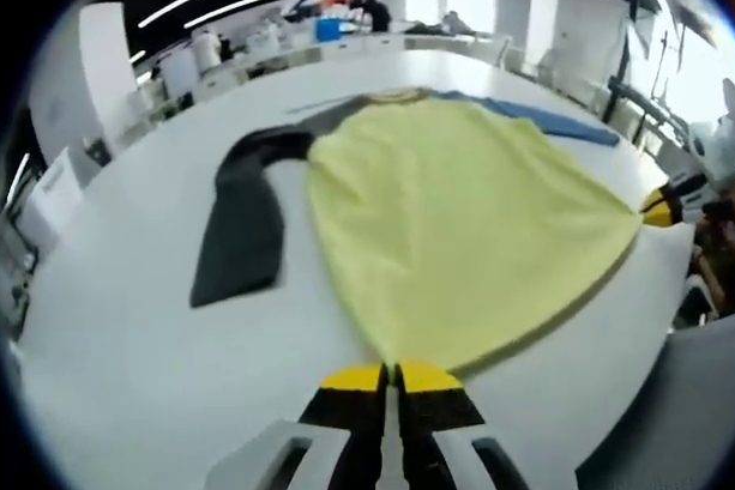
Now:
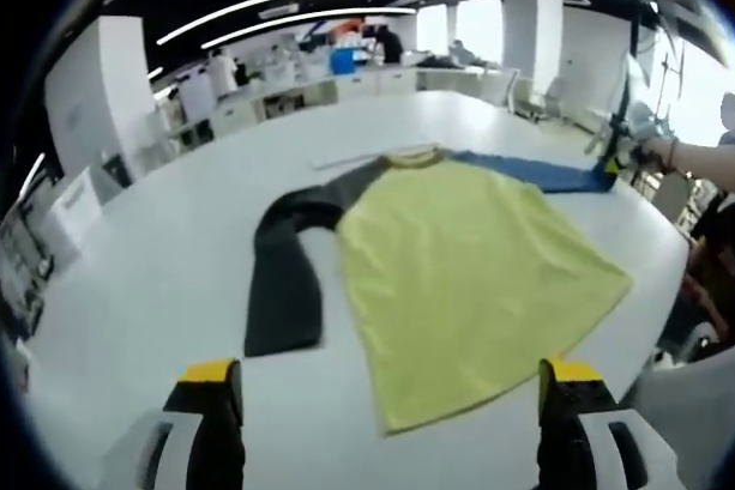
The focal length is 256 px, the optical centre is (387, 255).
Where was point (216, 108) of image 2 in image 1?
[199, 81]
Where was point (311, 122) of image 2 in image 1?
[291, 78]
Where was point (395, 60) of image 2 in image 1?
[383, 28]
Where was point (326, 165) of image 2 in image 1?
[301, 108]
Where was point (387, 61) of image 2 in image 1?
[375, 30]
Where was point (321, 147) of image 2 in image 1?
[299, 96]
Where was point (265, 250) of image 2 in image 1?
[225, 186]
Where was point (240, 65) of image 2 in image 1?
[224, 41]
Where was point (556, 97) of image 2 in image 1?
[550, 67]
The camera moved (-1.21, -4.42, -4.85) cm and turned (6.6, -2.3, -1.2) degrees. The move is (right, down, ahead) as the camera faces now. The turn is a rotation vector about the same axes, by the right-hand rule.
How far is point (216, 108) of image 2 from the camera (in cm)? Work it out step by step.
Match in image 1: (199, 81)
Lens distortion: too large to triangulate
Estimated depth ≈ 160.2 cm
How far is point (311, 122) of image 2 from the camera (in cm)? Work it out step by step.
Match in image 1: (291, 78)
Lens distortion: too large to triangulate
Estimated depth ≈ 71.6 cm
